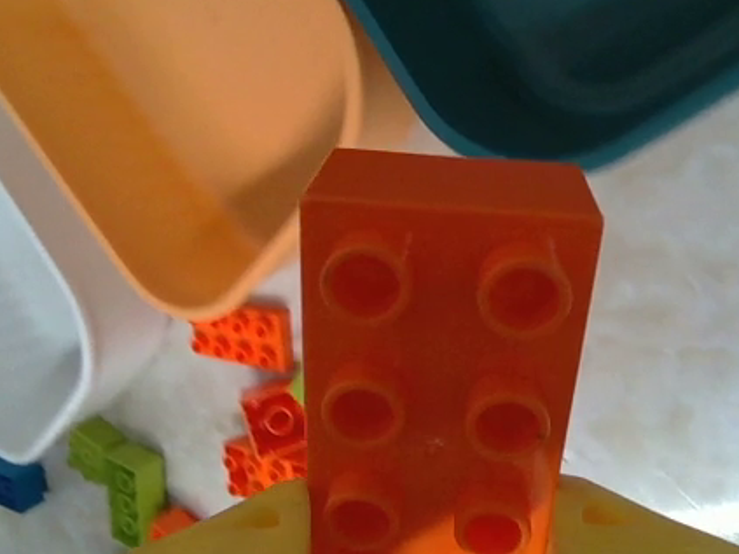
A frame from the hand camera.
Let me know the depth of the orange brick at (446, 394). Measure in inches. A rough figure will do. Roughly 3 in.
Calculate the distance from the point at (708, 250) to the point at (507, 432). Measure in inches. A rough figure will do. About 7 in.
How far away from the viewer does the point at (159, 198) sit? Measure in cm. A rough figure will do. I'd say 34 cm.
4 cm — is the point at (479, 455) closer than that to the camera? no
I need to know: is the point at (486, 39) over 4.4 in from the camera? yes
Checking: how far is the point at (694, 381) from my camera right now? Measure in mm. Somewhere near 246 mm.
